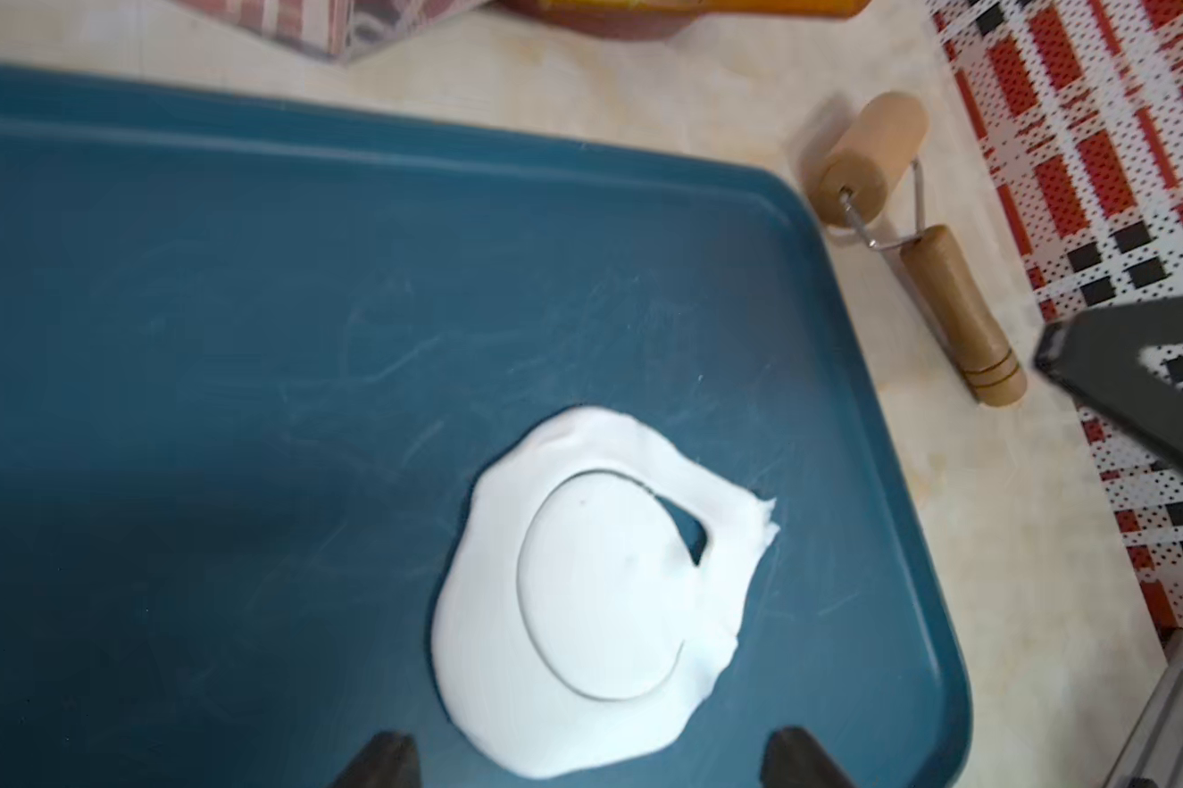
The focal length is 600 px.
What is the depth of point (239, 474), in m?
0.14
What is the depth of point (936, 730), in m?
0.26
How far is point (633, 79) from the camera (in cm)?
26.8
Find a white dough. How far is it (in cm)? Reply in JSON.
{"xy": [585, 630], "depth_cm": 17.2}
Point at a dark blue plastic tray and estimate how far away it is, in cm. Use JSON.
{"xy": [138, 348], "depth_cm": 13.4}
